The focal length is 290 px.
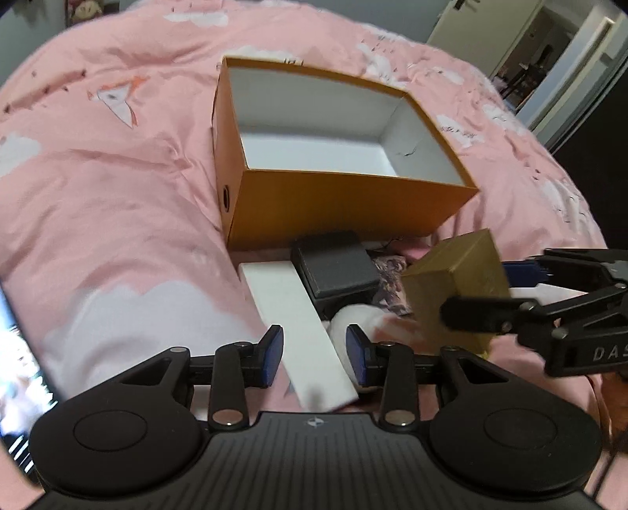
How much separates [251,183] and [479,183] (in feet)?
1.265

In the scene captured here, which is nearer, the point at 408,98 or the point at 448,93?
the point at 408,98

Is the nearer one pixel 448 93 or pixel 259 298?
pixel 259 298

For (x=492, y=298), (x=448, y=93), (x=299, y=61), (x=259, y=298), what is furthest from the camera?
(x=448, y=93)

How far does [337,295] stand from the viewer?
29.5cm

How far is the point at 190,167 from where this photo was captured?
0.326 m

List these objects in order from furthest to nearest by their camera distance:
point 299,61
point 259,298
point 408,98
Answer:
point 299,61, point 408,98, point 259,298

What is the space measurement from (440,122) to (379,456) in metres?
0.750

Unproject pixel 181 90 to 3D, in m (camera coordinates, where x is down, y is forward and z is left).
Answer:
(-0.282, 0.379, 0.218)

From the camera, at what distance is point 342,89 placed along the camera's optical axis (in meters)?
0.385

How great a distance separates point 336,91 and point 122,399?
44.9 cm

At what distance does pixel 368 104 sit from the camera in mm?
430

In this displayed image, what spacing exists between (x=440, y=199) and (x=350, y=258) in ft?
0.472

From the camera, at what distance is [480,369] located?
7.9cm

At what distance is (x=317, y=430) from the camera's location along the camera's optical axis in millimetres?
59

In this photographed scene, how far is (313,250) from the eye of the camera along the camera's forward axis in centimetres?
31.3

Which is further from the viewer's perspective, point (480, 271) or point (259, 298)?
point (259, 298)

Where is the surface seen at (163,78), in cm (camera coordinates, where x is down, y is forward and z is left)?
(-30.8, 36.4, 25.2)

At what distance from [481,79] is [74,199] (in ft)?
5.139

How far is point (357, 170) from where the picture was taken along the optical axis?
0.452 m

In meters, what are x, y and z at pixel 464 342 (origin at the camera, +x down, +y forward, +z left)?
(0.053, 0.175, -0.100)

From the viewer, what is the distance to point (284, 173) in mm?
222

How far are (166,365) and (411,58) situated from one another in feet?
3.901
